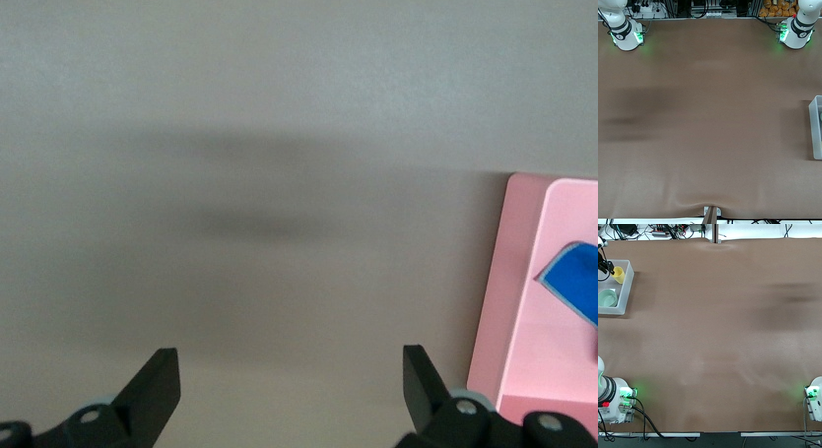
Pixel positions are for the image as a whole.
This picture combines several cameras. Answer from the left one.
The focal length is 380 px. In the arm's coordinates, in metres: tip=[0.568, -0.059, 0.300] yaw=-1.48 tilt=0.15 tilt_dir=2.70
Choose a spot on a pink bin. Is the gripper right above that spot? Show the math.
Pink bin: at (532, 300)
Going straight down, the gripper lands at: (325, 200)
Error right in the picture ~ 0.260 m
Error up in the picture ~ -0.129 m
Picture right, in the arm's axes = (cos(yaw), sin(yaw)) = (cos(-1.48), sin(-1.48)) = (0.091, -0.996)
Picture up, in the arm's axes = (-sin(yaw), cos(yaw)) = (0.996, 0.091)
Move = error right * picture right + error up * picture up = 0.260 * (0.091, -0.996) + (-0.129) * (0.996, 0.091) = (-0.105, -0.271) m
Goal = tip + move = (0.568, -0.059) + (-0.105, -0.271) = (0.463, -0.330) m
Distance to move = sqrt((-0.105)**2 + (-0.271)**2) = 0.291 m
Lined up (within 0.02 m)? 0.291 >= 0.02, so no
